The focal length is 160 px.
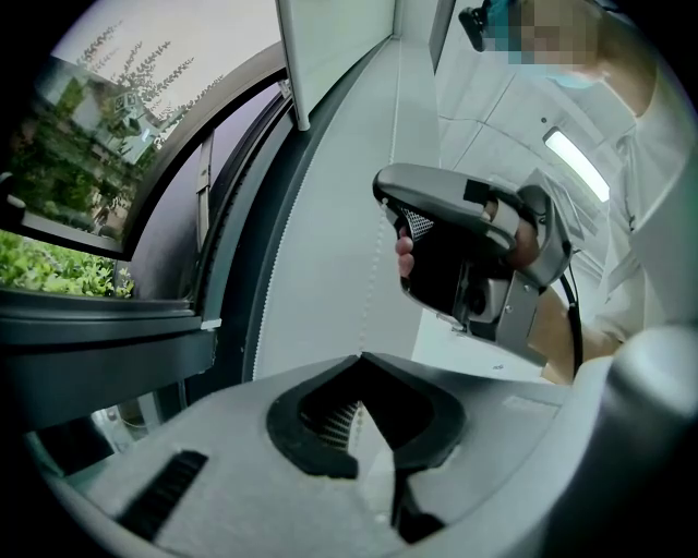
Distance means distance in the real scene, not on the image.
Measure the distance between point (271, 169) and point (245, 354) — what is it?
28.3 centimetres

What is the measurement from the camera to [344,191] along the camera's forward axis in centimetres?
24.7

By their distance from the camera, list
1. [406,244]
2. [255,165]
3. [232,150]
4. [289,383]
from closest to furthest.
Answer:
[289,383]
[406,244]
[255,165]
[232,150]

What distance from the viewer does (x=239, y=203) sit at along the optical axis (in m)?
0.175

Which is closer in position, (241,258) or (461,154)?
(241,258)

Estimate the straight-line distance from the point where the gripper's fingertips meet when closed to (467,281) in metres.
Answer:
0.095

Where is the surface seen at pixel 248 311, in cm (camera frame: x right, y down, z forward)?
(-14.1, 4.6, 20.0)

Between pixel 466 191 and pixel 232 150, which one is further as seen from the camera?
pixel 232 150

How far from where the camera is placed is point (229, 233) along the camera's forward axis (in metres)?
0.174

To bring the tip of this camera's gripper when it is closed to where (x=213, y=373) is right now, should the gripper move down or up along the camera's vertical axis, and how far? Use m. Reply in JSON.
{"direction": "down", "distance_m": 0.095}

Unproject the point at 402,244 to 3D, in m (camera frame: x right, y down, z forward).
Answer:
(0.042, -0.027, 0.130)

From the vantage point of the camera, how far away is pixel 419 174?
91 millimetres

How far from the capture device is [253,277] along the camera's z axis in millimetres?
204

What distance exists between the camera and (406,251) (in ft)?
0.428

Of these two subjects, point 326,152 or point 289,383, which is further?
point 326,152

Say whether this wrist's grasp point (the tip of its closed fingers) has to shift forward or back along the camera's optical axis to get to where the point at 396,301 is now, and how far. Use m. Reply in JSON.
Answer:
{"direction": "forward", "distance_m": 0.108}

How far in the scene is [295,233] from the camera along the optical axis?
24.4 cm

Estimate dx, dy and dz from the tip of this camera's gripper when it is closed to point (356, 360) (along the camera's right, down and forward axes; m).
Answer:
(-0.005, -0.001, -0.012)

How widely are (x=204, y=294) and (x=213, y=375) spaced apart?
140 millimetres

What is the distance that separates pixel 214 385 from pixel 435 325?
1.840 meters

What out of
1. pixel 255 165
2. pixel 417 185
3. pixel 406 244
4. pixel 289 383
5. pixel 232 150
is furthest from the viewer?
pixel 232 150

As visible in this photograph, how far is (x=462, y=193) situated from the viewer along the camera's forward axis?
0.079 metres

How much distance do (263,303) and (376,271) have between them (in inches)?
6.56

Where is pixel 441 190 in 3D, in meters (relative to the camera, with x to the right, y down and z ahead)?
(0.053, -0.053, 0.085)

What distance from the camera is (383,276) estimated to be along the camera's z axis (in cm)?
22.5

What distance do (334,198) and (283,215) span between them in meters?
0.085
